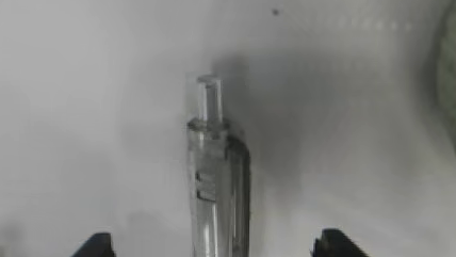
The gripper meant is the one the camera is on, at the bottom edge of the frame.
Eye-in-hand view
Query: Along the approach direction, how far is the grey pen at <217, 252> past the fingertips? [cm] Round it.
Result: 1
